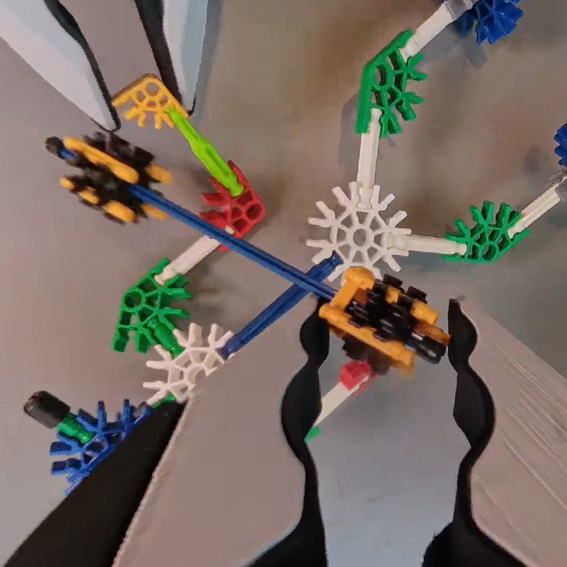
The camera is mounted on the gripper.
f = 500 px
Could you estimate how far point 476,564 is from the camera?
6 cm
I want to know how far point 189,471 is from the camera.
8 cm
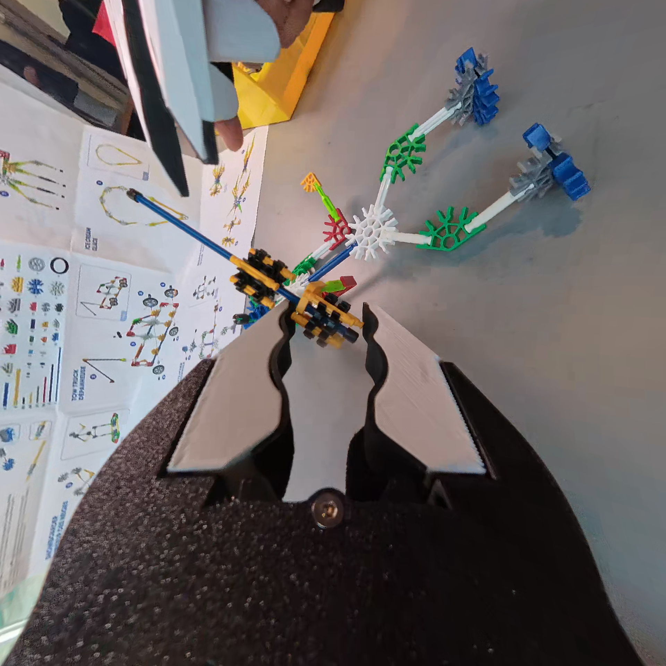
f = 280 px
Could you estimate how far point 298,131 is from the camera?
32 cm
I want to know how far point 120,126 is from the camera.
172 cm
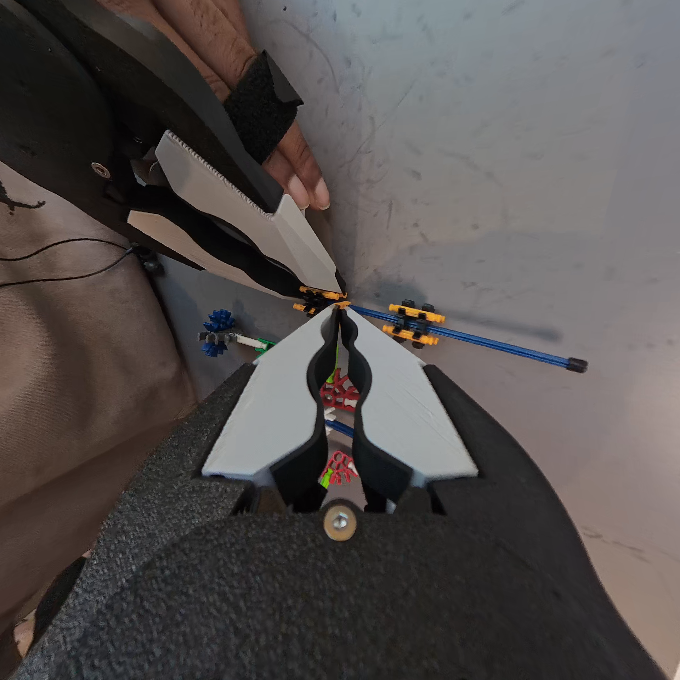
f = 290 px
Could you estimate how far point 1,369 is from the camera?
21 cm
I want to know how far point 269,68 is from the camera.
10 cm
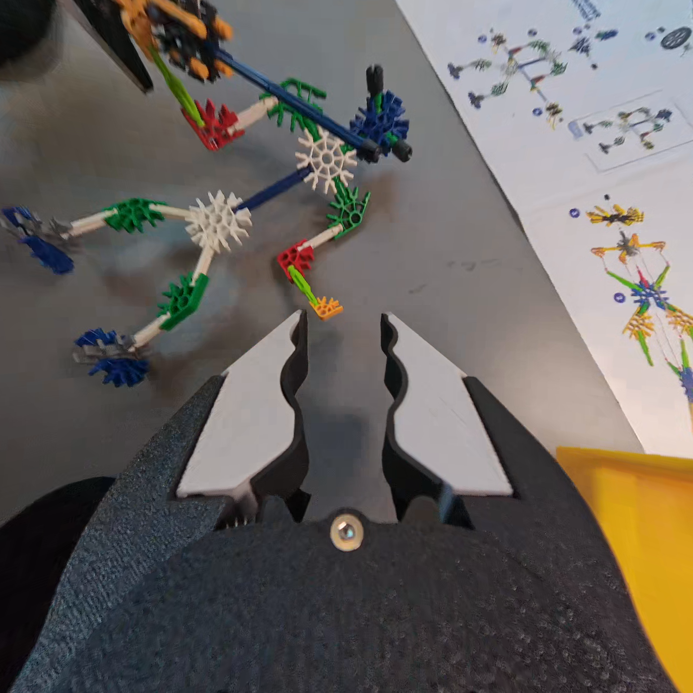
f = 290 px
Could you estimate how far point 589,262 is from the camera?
19 cm
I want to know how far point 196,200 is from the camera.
19 cm
